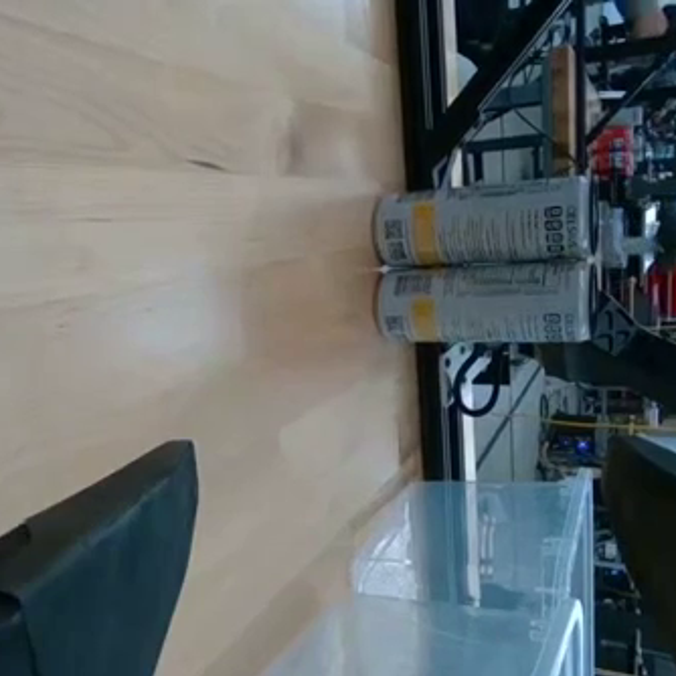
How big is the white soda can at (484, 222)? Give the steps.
Real span ≈ 14.7 cm
Opposite edges: (374, 229), (588, 216)
Span in pixels = √((588 - 374)² + (229 - 216)²) = 214 px
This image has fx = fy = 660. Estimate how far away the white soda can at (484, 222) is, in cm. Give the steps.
Distance from the camera = focal length × real span / span in pixels = 660 × 14.7 / 214 = 45.3 cm
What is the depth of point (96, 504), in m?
0.082
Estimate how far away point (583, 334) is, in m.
0.442
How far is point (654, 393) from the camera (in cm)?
48.0
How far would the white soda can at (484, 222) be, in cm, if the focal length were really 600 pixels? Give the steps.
Distance from the camera = focal length × real span / span in pixels = 600 × 14.7 / 214 = 41.2 cm
